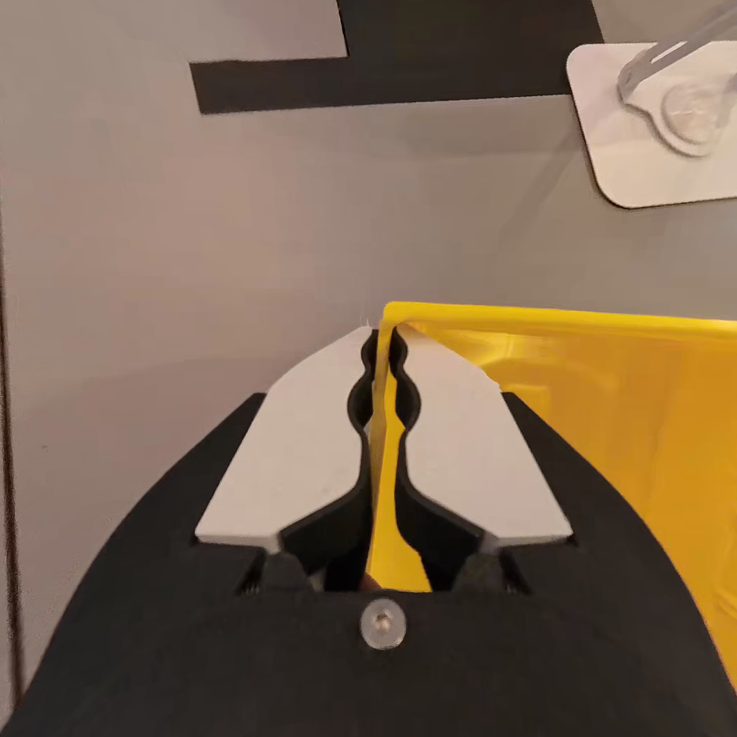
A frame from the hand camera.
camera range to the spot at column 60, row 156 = 29.0 centimetres
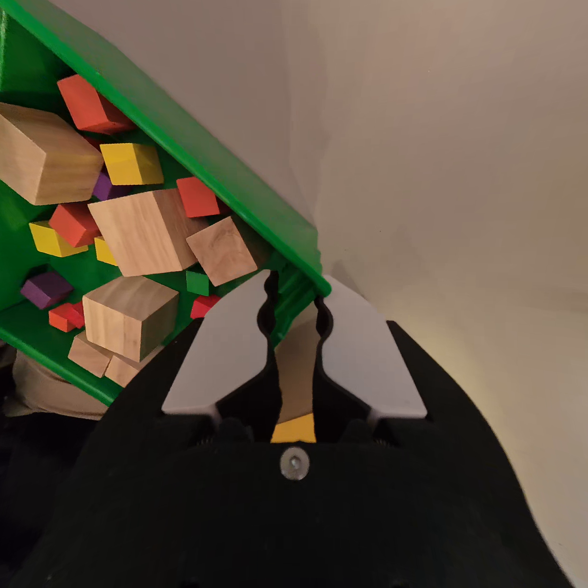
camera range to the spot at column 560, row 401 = 21.6 centimetres
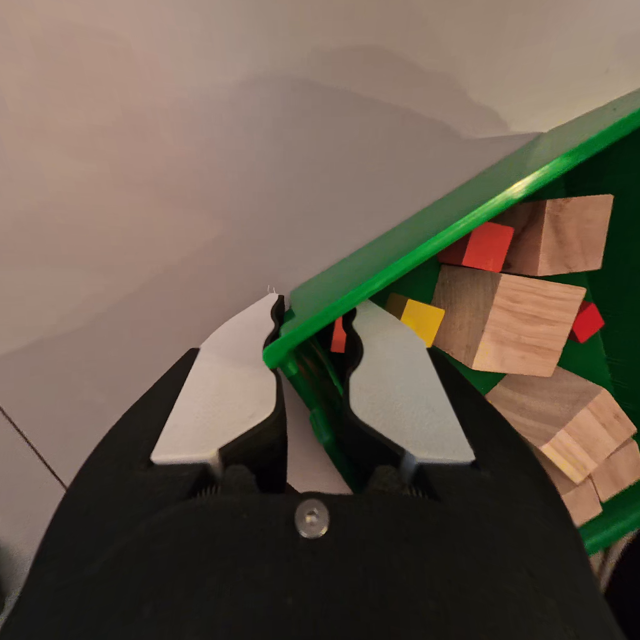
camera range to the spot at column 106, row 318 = 16.2 centimetres
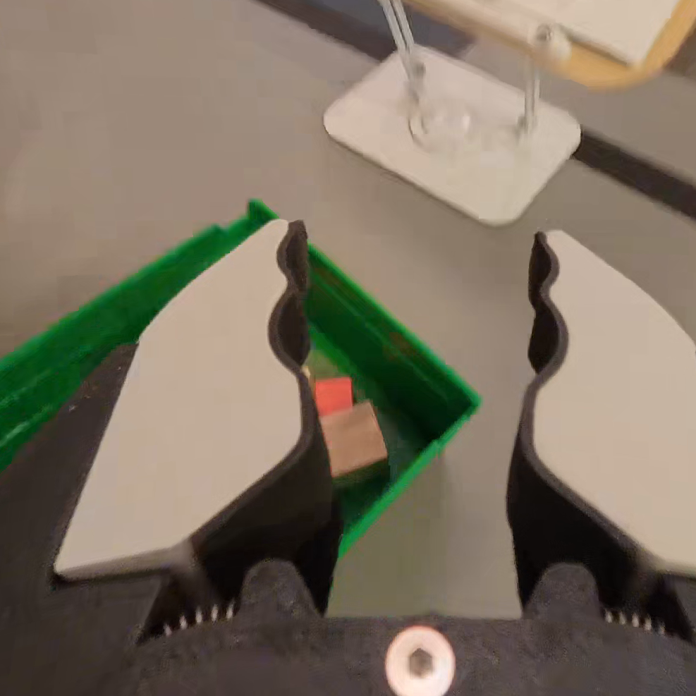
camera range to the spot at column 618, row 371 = 8.3 centimetres
